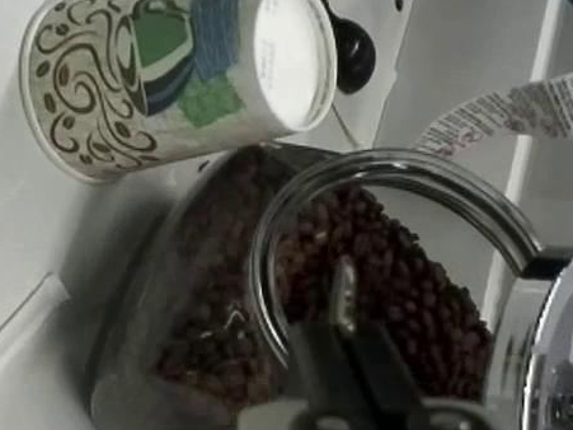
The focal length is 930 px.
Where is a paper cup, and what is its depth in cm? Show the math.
Pixel: (181, 73)
Edge pixels: (22, 93), (336, 67)
Size in pixels = sqrt((336 - 22)^2 + (93 - 67)^2) = 315 px
Real size ≈ 13.6 cm
Depth = focal length * real size / size in pixels = 930 * 13.6 / 315 = 40.2 cm
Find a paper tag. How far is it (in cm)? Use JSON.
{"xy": [569, 104], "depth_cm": 45.9}
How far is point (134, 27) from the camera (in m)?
0.379
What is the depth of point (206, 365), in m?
0.366
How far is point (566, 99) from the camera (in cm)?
45.7
